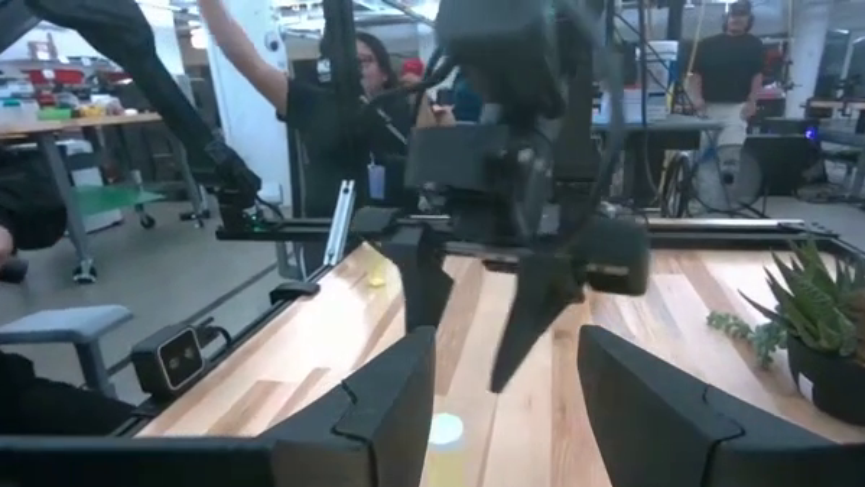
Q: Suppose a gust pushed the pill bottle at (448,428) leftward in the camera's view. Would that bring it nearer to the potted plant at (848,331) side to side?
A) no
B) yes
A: A) no
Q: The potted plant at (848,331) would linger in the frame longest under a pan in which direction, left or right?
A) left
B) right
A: B) right
